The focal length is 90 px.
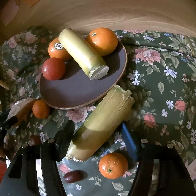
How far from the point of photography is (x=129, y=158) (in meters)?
0.10

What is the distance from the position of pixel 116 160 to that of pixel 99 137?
33 mm

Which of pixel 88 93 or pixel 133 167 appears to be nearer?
pixel 133 167

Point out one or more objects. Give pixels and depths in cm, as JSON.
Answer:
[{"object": "brown plate", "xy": [77, 90], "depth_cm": 16.0}]

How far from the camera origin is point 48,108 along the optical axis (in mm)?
153

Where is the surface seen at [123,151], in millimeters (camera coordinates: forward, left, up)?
(104, -33, -68)

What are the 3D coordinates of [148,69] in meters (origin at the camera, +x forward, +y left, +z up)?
(0.140, -0.088, 0.049)

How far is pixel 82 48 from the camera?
4.97 inches

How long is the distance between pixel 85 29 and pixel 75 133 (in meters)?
0.29

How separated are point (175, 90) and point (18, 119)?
11.97 inches

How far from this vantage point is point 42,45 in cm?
21.5

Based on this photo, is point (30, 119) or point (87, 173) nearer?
point (87, 173)

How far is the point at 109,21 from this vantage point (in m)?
0.20

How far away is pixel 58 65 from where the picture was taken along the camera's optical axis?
0.16 metres

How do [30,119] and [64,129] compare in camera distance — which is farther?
[30,119]

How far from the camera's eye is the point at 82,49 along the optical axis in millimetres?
126

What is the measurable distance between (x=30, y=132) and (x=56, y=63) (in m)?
0.16

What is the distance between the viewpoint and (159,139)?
0.10 metres
